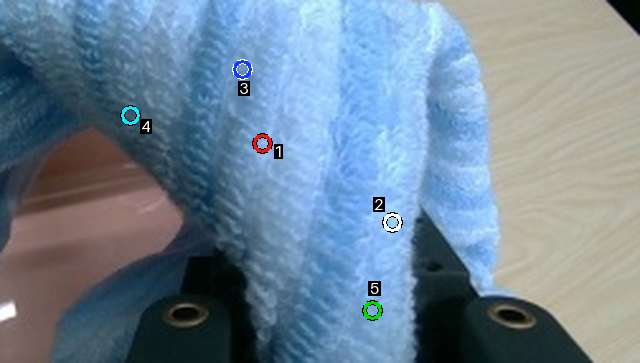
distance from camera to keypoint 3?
7.8 centimeters.
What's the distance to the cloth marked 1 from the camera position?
7.6 centimeters.
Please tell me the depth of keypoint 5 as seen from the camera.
7.4 centimeters.
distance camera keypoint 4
8.2 centimeters.
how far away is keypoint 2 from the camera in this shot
7.6 centimeters.
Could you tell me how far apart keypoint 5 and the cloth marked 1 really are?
2.7 centimeters.
